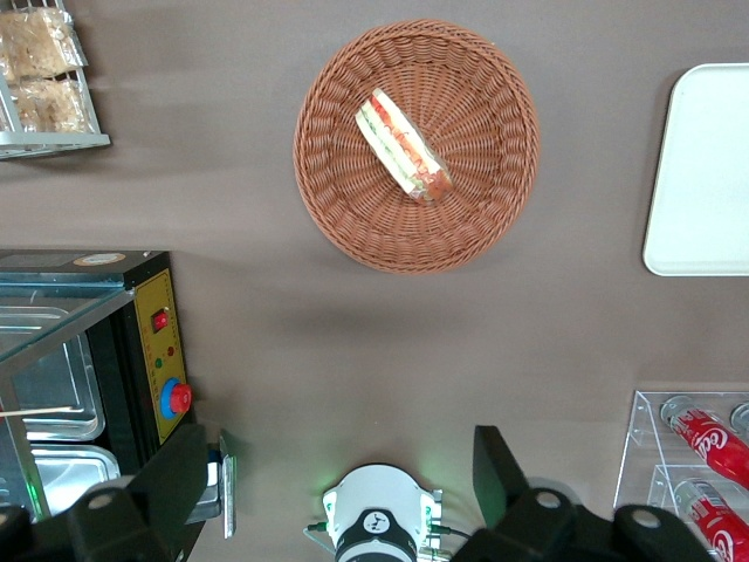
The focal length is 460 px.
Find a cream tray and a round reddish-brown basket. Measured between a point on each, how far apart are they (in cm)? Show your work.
Cream tray: pixel (708, 177), depth ≈ 59.0 cm
Round reddish-brown basket: pixel (493, 130), depth ≈ 56.7 cm
Gap in the image plane ≈ 29.3 cm
Depth gap = 59.0 - 56.7 = 2.3 cm
Total distance = √(gap in the image plane² + depth gap²) = √(29.3² + 2.3²) = 29.4 cm
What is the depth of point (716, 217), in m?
0.605
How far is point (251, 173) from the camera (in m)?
0.614
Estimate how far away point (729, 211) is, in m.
0.602
